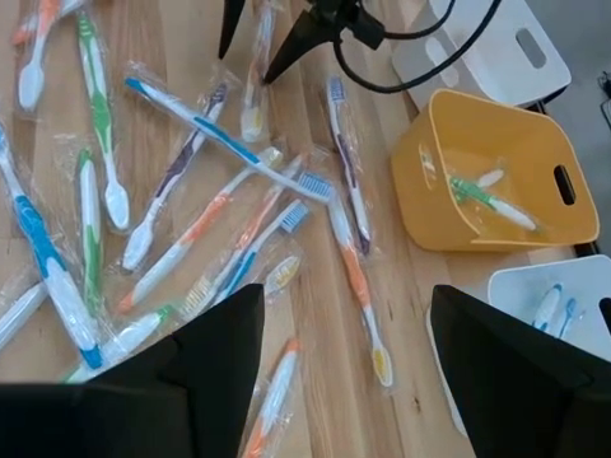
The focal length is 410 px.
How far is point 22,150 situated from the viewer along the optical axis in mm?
277

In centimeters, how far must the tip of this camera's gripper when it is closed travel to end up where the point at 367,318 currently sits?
24.5

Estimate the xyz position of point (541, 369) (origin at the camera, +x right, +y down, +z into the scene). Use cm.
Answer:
(3.7, 2.2, 6.3)

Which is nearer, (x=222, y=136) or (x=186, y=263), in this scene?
(x=186, y=263)

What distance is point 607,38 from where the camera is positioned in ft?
10.19

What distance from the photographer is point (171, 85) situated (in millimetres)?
346

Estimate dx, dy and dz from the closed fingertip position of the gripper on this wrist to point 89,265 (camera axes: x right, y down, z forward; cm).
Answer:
(-14.8, 0.4, 15.2)

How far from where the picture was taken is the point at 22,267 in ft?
0.82

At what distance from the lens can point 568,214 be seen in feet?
1.43

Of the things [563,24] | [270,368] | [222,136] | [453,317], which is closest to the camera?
[453,317]

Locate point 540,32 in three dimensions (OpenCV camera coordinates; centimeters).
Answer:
(30.4, -25.5, 52.9)

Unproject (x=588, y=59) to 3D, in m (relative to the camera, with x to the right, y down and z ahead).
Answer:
(1.978, -1.188, 2.849)

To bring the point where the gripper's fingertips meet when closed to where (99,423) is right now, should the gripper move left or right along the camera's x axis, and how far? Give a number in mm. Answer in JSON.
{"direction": "left", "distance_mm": 31}

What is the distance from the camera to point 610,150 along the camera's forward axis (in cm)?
253.6

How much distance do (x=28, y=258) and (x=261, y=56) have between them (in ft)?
0.89

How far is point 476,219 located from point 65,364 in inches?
15.52

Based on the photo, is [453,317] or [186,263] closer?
[453,317]

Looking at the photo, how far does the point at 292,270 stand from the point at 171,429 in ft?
0.88

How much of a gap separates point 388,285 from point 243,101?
0.21m

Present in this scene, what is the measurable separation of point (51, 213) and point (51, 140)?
0.182 feet

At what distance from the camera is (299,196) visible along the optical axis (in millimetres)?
350

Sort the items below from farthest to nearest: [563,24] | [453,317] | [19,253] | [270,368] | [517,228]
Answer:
[563,24] > [517,228] > [270,368] > [19,253] > [453,317]

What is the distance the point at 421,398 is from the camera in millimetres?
344

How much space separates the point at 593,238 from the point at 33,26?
0.52 metres

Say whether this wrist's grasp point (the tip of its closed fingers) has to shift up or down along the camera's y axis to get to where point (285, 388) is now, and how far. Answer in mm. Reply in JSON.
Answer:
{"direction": "down", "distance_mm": 94}

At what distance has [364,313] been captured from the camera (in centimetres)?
34.6

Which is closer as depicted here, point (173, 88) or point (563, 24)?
point (173, 88)
